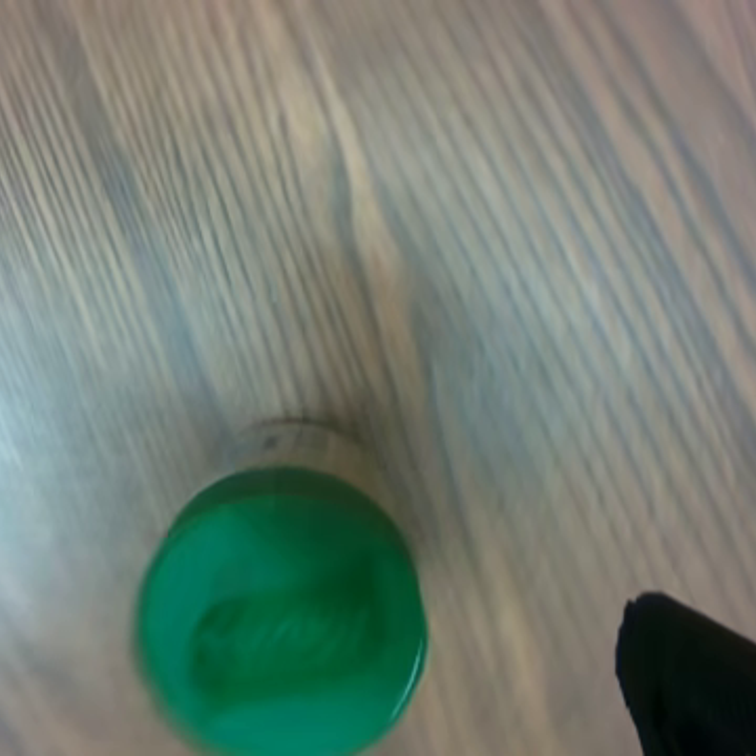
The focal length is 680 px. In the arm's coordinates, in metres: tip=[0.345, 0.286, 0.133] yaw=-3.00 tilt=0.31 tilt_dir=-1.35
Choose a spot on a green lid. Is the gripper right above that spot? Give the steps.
Green lid: at (282, 631)
Going straight down, the gripper lands at: (302, 513)
Offset right in the picture: about -0.005 m
Offset up in the picture: about -0.025 m
Picture right, in the arm's axes = (cos(yaw), sin(yaw)) = (cos(-3.00), sin(-3.00)) = (-0.990, -0.141)
Picture up, in the arm's axes = (-sin(yaw), cos(yaw)) = (0.141, -0.990)
Move = offset right * picture right + offset up * picture up = -0.005 * (-0.990, -0.141) + (-0.025) * (0.141, -0.990) = (0.001, 0.025) m
Goal = tip + move = (0.345, 0.286) + (0.001, 0.025) = (0.346, 0.311) m
Length of the move = sqrt(0.001^2 + 0.025^2) = 0.025 m
Lined up (within 0.02 m)? 0.025 >= 0.02, so no
